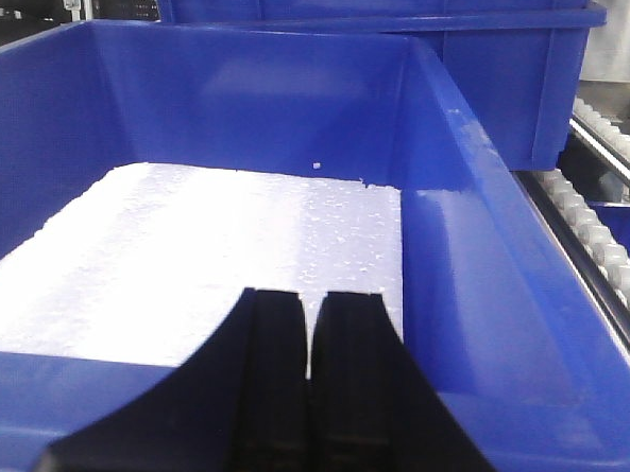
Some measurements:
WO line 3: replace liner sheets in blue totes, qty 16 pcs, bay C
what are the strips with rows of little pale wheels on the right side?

roller rails

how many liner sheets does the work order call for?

The work order calls for 16 pcs.

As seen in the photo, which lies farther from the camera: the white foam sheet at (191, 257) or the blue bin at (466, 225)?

The white foam sheet.

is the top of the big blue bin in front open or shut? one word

Open

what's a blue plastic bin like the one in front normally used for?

storing and carrying items

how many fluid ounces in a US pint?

16 US fluid ounces

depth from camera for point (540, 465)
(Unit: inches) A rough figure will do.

5 inches.

